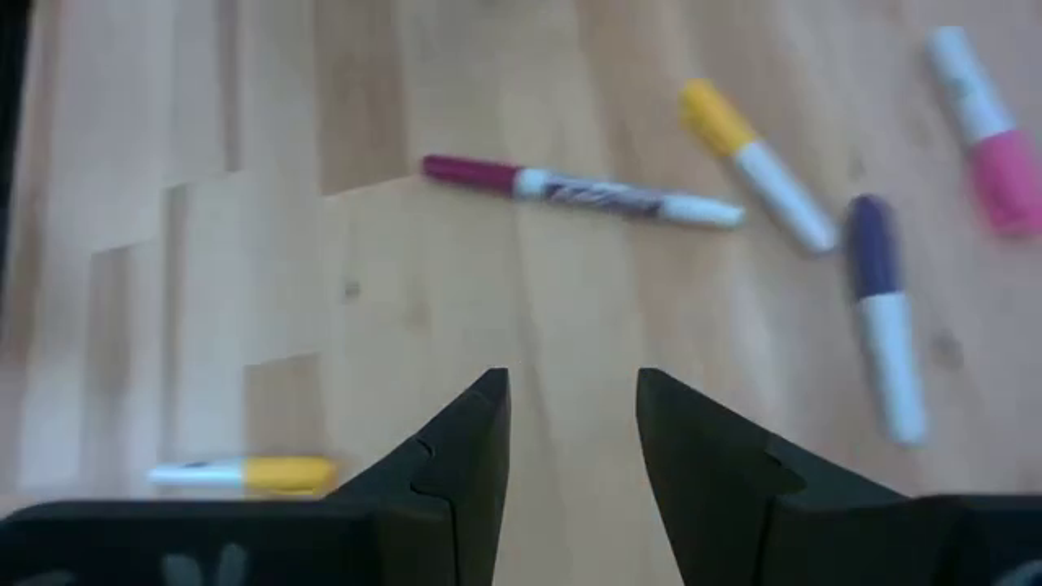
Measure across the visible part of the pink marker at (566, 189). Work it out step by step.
Actual size ≈ 13.4 cm
Endpoints: (424, 169), (743, 214)
Size in the image = sqrt((743 - 424)^2 + (214 - 169)^2) = 322 px
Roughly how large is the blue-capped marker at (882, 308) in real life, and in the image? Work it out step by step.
Actual size ≈ 8.9 cm
Endpoints: (862, 196), (908, 444)
Size in the image = sqrt((908 - 862)^2 + (444 - 196)^2) = 252 px
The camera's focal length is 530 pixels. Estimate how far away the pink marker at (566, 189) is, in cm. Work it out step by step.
Distance = focal length * actual size / size in the image = 530 * 13.4 / 322 = 22.1 cm
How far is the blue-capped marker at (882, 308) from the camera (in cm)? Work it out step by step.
Distance = focal length * actual size / size in the image = 530 * 8.9 / 252 = 18.7 cm
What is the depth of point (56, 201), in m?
0.282
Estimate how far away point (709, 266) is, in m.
0.208
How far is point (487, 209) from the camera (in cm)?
23.2
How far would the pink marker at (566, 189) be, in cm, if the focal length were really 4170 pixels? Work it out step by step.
Distance = focal length * actual size / size in the image = 4170 * 13.4 / 322 = 173.5 cm
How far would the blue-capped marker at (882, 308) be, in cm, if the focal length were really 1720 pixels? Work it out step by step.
Distance = focal length * actual size / size in the image = 1720 * 8.9 / 252 = 60.7 cm
